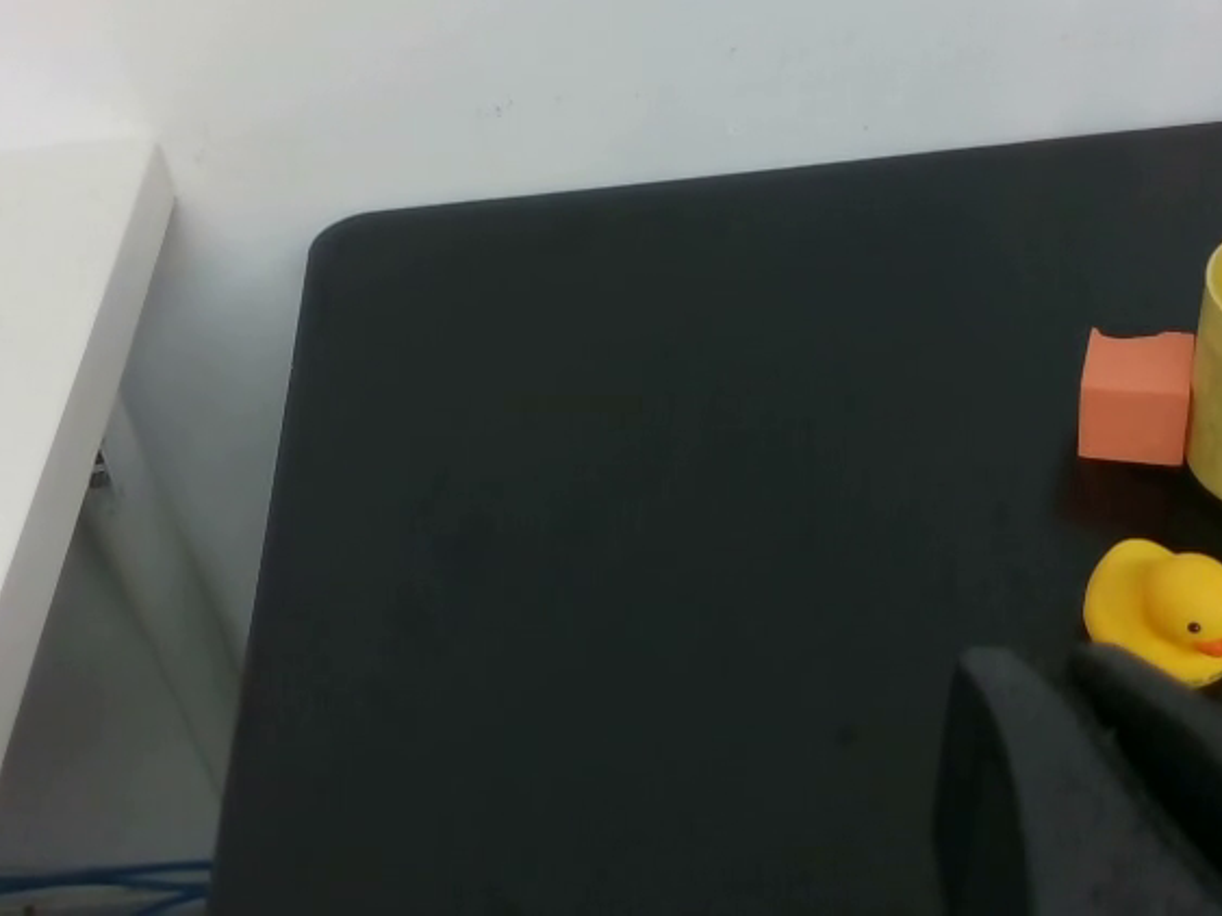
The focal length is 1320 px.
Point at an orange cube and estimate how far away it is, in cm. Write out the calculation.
Location: (1134, 393)
Opposite edges: (1131, 460), (1139, 339)
Size in the image = sqrt((1139 - 1131)**2 + (460 - 339)**2) = 121 px
True size ~ 5.0 cm
Distance = focal length * true size / size in the image = 1320 * 5.0 / 121 = 54.5 cm
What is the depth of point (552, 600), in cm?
51.8
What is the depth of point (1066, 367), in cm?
59.3
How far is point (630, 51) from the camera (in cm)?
71.3
